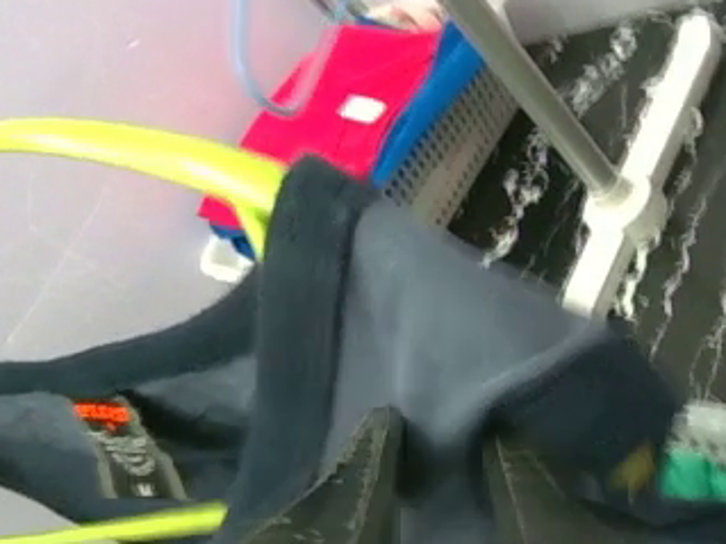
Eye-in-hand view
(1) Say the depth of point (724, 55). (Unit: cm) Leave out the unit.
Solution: 70.6
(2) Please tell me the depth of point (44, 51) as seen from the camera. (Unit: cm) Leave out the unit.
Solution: 85.5
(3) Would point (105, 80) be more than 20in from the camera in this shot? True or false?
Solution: true
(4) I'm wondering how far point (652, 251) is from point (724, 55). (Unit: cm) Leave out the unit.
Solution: 19.4
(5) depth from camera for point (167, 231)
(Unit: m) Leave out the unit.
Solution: 0.924
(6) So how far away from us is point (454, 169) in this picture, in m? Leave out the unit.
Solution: 0.822
